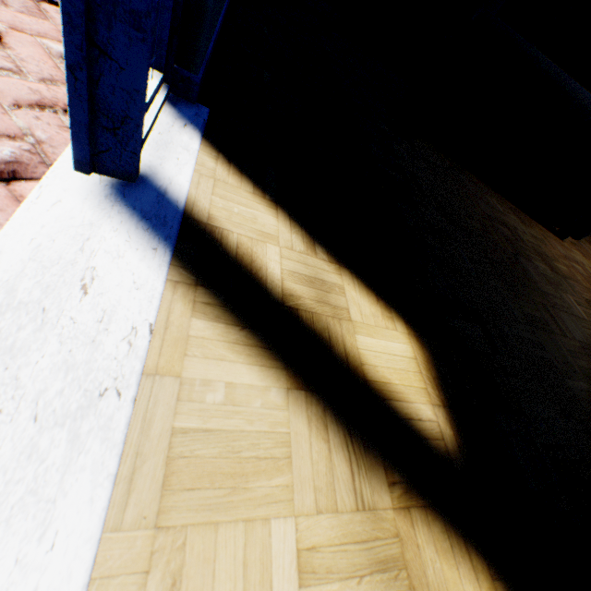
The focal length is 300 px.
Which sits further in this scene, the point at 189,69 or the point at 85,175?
the point at 189,69

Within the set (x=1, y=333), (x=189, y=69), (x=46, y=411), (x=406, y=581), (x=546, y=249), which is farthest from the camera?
(x=546, y=249)

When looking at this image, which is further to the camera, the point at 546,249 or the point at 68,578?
the point at 546,249

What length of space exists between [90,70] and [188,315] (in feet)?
1.88

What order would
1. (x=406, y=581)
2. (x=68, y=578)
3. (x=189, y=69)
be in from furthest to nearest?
(x=189, y=69)
(x=406, y=581)
(x=68, y=578)

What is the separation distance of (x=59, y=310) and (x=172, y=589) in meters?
0.52

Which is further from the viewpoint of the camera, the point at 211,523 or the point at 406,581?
the point at 406,581

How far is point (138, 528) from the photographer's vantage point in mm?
464

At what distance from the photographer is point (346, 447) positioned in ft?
2.31

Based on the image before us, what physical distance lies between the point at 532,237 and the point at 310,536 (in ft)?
11.1

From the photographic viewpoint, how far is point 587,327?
6.77 feet

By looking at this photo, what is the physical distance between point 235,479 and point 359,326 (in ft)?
1.91

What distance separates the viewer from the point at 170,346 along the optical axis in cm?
65

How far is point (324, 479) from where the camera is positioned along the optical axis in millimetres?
638

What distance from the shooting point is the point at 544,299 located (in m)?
1.98

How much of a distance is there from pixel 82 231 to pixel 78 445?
0.48 meters

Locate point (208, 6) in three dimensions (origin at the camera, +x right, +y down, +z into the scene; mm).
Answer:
(-319, -1055, 1080)

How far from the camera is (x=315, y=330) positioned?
88 centimetres

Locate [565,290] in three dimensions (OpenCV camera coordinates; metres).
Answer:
(2.14, -0.04, 2.34)

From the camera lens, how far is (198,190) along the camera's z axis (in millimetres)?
997

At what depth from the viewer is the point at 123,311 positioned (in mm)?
642

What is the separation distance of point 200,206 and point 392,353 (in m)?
0.79

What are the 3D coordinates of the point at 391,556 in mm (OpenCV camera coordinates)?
(200, 540, 611)
